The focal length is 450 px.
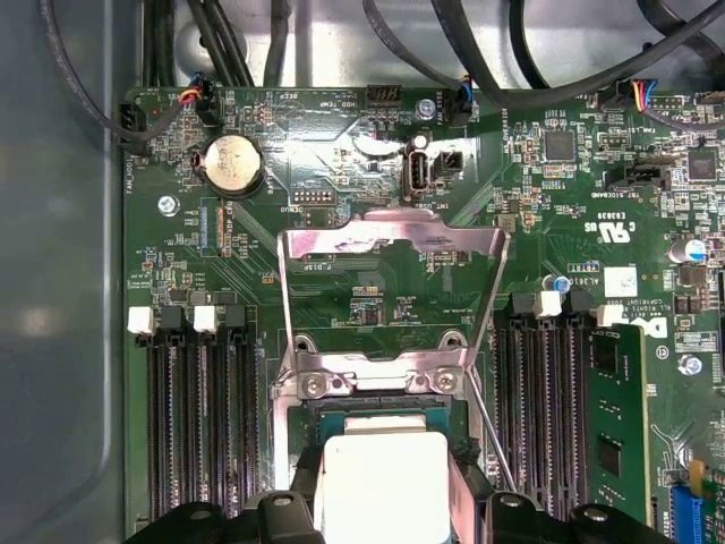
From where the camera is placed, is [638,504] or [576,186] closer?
[638,504]

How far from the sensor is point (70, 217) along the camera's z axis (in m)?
0.14

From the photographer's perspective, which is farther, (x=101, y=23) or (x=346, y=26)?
(x=346, y=26)

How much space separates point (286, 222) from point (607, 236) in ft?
0.41

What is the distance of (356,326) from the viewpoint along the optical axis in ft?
0.54

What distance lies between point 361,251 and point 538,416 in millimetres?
89

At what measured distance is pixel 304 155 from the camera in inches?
6.56

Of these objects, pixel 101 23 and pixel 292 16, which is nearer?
pixel 101 23

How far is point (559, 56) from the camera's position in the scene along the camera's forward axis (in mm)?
188

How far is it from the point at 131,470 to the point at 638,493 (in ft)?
0.56

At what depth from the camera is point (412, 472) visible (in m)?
0.15

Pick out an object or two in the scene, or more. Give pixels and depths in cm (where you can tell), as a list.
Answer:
- motherboard (341, 170): 16.7 cm
- metal retention plate (391, 228)
- memory stick (617, 421): 14.8 cm
- small white sticker (617, 285): 17.3 cm

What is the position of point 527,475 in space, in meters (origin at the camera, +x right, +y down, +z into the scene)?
(0.062, 0.073, 0.165)

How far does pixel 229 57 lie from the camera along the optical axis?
17.7 cm

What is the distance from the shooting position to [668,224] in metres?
0.17

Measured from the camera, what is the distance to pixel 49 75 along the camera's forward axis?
126 millimetres

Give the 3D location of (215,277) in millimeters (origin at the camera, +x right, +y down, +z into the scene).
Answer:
(-53, 0, 163)

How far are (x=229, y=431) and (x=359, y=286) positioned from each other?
0.07 meters
